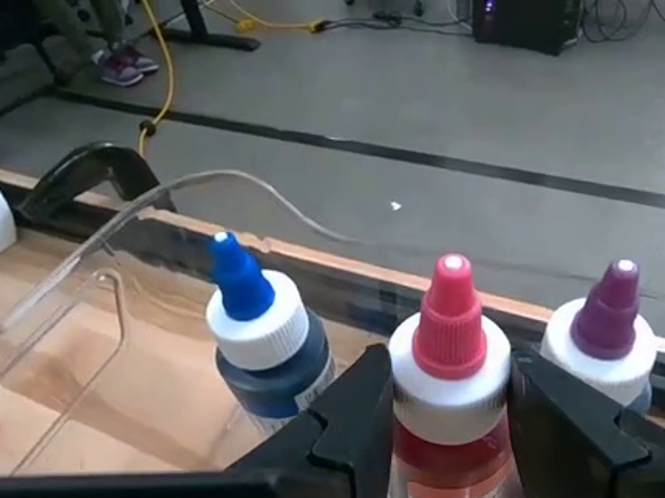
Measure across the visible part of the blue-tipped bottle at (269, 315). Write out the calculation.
Actual span ≈ 2.9 cm
Endpoints: (216, 353), (299, 295)
Span in pixels = √((299 - 216)² + (353 - 295)²) = 101 px
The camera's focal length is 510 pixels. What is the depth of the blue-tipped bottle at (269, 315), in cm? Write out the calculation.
Distance = focal length × actual span / span in pixels = 510 × 2.9 / 101 = 14.6 cm
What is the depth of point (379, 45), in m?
2.458
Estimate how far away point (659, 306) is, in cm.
124.2
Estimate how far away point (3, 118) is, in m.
2.272
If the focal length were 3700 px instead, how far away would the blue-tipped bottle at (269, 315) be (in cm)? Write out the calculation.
Distance = focal length × actual span / span in pixels = 3700 × 2.9 / 101 = 106.2 cm
